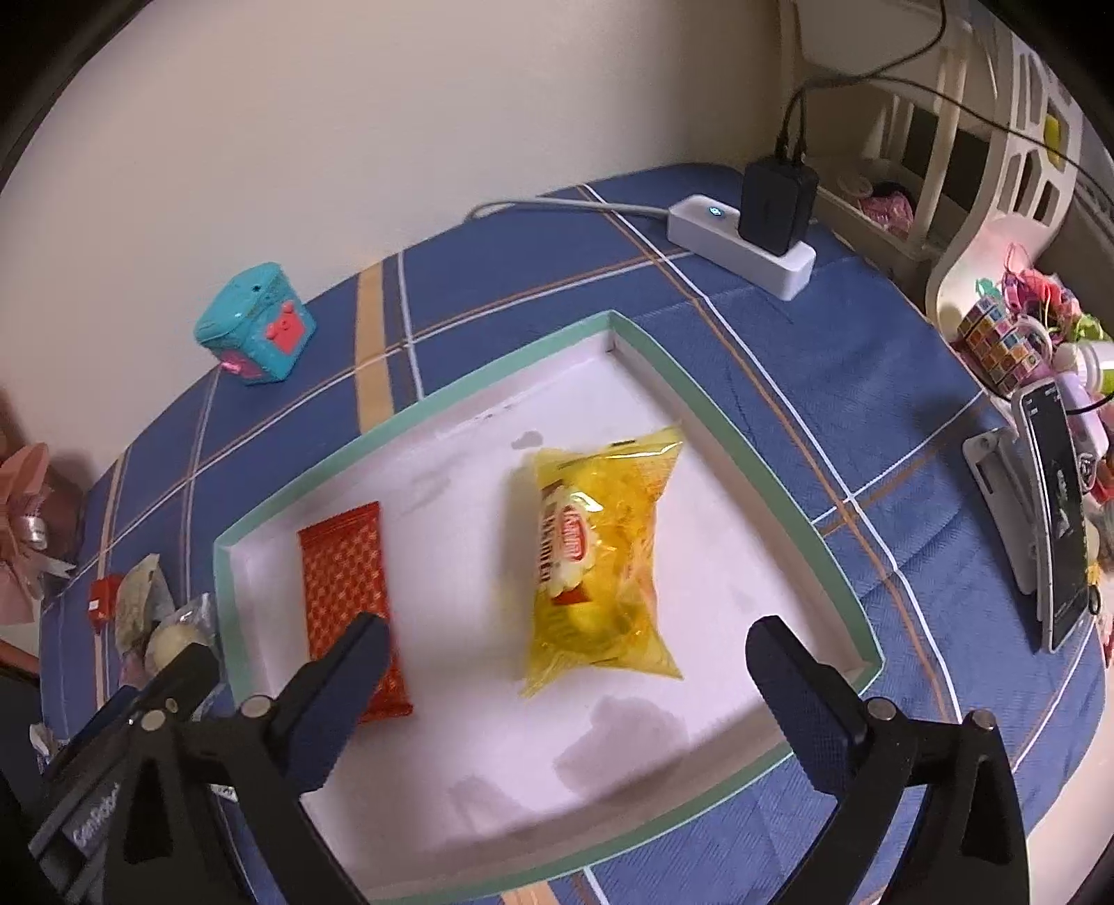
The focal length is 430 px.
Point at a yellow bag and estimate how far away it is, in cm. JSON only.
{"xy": [593, 595], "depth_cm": 14.5}
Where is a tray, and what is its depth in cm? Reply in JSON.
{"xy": [485, 793], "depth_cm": 15.8}
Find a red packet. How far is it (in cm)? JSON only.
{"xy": [342, 551], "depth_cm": 21.2}
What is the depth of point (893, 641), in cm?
15.6
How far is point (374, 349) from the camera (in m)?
0.290
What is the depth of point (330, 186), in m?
0.276
